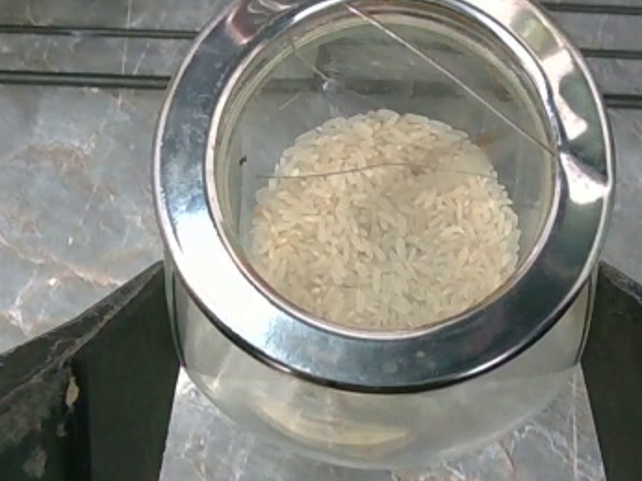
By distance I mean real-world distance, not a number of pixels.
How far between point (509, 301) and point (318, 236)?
36mm

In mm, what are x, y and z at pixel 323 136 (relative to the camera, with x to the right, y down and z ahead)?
(1, -18, 125)

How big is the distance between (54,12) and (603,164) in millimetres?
225

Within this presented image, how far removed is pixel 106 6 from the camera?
10.38 inches

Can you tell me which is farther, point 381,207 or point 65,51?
point 65,51

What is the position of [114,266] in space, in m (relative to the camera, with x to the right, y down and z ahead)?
(-0.068, 0.008, 0.251)

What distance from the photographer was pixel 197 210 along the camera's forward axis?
104 mm

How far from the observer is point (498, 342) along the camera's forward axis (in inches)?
3.84

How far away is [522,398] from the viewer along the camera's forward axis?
112 millimetres

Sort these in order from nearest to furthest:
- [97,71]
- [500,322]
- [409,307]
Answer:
[500,322] → [409,307] → [97,71]

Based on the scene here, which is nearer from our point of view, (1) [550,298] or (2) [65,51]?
(1) [550,298]

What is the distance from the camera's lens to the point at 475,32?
109mm

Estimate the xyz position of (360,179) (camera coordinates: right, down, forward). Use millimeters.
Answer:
(7, -10, 124)

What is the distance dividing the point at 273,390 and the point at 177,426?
0.141 metres

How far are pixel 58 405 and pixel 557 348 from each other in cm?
6.9

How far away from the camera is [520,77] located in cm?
10.6

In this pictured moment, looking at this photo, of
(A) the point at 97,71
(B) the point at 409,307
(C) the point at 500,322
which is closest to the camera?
(C) the point at 500,322

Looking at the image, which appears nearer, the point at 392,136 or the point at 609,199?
the point at 609,199

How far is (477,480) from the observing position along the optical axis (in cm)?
22.9

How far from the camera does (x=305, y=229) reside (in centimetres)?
12.2

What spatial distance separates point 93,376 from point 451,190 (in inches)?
2.42

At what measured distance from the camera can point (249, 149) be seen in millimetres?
118
